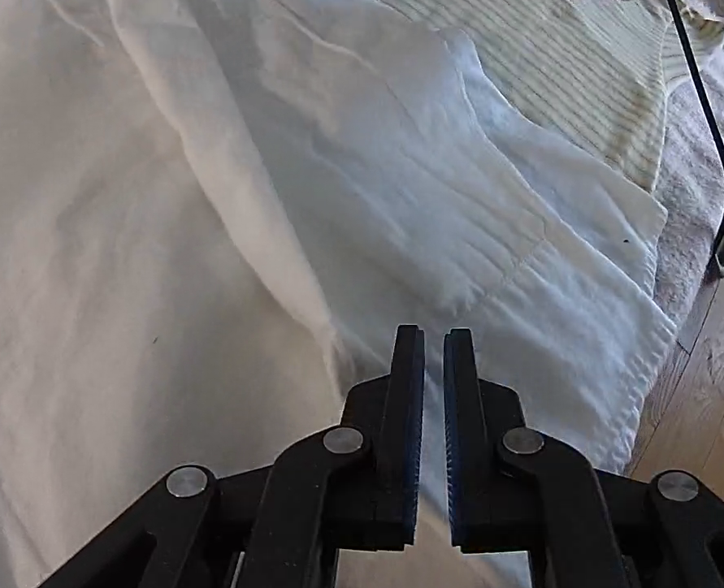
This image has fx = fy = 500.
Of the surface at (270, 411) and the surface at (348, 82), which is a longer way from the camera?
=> the surface at (348, 82)
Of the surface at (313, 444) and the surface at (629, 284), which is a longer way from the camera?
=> the surface at (629, 284)
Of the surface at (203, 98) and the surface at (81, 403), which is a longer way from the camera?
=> the surface at (203, 98)
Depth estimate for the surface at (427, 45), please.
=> 18.8 cm
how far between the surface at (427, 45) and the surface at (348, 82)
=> 4.3 cm
